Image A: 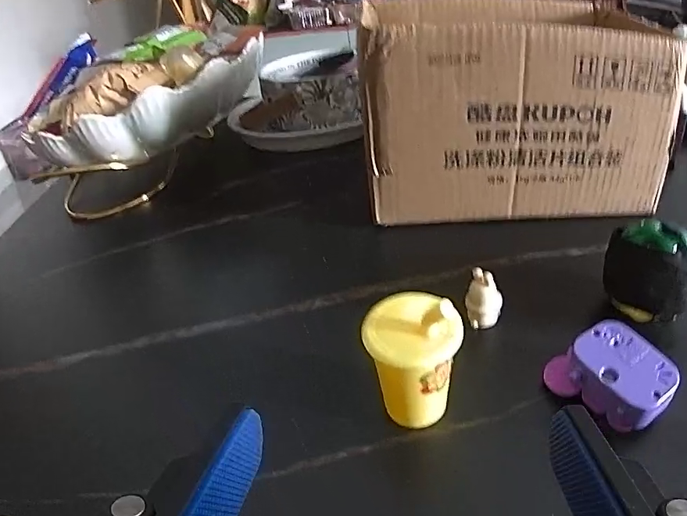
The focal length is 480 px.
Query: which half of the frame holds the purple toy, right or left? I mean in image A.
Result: right
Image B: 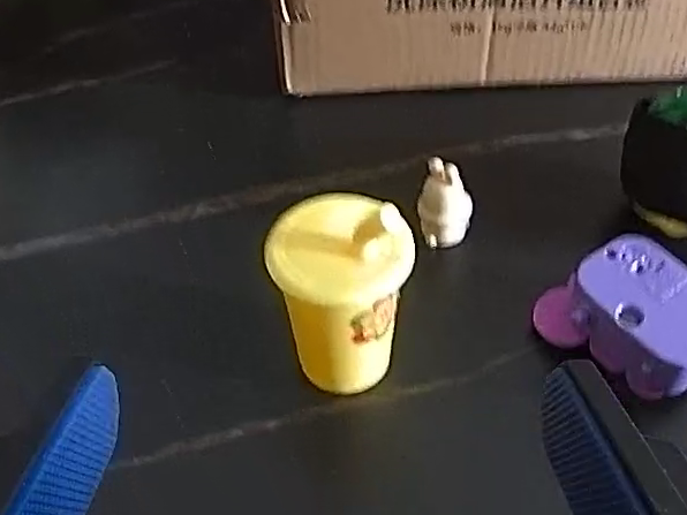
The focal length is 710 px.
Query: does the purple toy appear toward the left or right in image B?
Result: right
